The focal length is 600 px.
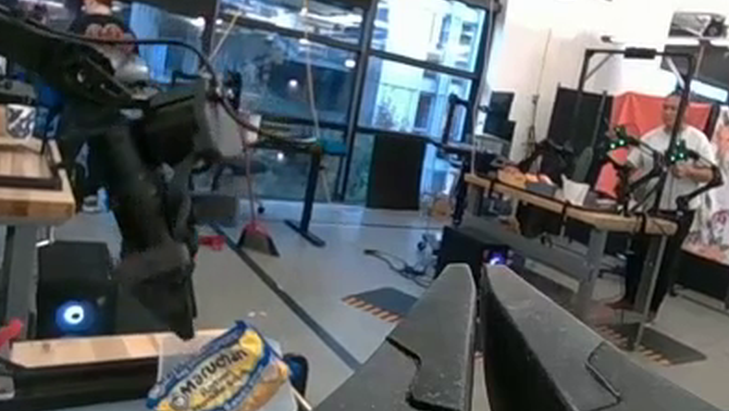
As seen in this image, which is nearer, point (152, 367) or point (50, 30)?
point (50, 30)

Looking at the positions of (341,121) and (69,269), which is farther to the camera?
(341,121)

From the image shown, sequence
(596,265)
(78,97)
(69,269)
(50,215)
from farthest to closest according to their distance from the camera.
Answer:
(596,265) → (69,269) → (50,215) → (78,97)

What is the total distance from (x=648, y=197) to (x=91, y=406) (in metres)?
3.120

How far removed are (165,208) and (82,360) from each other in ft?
1.213

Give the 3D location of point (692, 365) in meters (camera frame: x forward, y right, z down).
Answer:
(3.241, 1.848, 0.903)

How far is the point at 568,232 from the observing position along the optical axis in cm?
337.6

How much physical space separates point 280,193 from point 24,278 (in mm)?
3246

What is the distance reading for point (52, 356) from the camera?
0.812 meters

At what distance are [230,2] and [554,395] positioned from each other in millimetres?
4737

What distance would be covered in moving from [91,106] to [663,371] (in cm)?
327.8

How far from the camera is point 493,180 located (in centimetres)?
357.2

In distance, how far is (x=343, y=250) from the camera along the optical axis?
4396 millimetres

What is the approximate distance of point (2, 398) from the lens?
694mm

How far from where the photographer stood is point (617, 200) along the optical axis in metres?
3.224

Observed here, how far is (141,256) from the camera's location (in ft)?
1.770

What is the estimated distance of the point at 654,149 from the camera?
3219mm

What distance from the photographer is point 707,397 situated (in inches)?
112.31

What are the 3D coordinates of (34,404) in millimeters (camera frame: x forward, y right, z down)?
(712, -360, 219)

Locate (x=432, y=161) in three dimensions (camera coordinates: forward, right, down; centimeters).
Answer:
(549.4, 62.4, -39.5)

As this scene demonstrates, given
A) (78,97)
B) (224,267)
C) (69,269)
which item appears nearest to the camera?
(78,97)

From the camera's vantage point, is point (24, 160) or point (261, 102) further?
point (261, 102)

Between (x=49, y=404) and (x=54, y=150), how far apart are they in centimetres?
146.8
